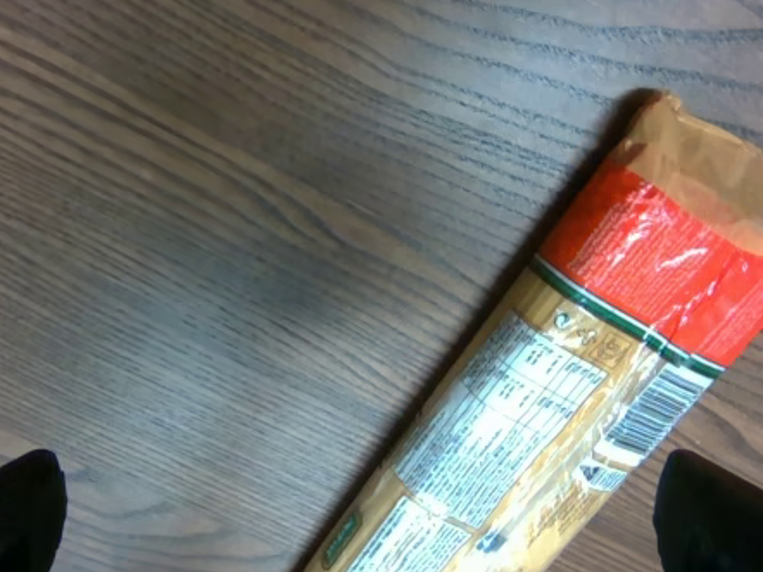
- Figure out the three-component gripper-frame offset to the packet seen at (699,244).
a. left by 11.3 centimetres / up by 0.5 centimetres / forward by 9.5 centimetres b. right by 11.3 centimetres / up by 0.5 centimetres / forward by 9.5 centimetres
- b. right by 11.3 centimetres / up by 0.5 centimetres / forward by 9.5 centimetres
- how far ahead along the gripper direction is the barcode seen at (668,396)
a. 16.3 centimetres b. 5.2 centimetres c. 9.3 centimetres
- c. 9.3 centimetres
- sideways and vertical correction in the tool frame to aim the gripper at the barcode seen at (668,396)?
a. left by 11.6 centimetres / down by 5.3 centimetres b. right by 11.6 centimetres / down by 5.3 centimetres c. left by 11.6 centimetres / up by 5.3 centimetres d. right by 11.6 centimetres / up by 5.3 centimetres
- b. right by 11.6 centimetres / down by 5.3 centimetres
